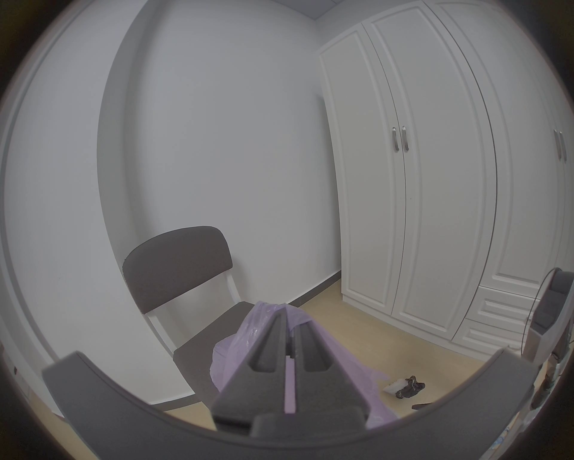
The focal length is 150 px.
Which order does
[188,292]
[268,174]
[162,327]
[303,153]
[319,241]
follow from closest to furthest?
[162,327], [188,292], [268,174], [303,153], [319,241]

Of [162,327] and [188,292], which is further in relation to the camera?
[188,292]

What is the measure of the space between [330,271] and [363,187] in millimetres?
801

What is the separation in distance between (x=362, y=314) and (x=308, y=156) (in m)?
1.170

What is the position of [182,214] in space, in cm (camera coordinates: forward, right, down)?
(63.3, -47.9, -7.7)

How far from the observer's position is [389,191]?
64.6 cm

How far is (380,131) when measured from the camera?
582 mm

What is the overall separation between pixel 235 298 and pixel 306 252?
0.617 m

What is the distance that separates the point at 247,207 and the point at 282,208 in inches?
8.79

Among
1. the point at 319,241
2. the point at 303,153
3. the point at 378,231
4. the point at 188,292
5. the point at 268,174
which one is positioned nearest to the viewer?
the point at 188,292

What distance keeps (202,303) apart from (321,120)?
1472 mm

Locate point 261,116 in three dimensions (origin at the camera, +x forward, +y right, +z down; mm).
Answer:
(773, -142, -665)

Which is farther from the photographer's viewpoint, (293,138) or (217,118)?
(293,138)

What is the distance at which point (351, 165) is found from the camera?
0.774 m

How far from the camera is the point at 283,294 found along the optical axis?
103.3 cm

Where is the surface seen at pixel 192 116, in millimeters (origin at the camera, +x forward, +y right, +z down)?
(573, -459, -560)

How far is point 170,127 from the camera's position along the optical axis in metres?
0.529

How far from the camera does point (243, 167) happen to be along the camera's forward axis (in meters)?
0.771

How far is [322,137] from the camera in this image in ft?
3.473

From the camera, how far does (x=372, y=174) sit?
69.4cm

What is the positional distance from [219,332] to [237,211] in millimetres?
563

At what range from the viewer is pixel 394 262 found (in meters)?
0.703

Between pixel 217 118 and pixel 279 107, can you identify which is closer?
pixel 217 118
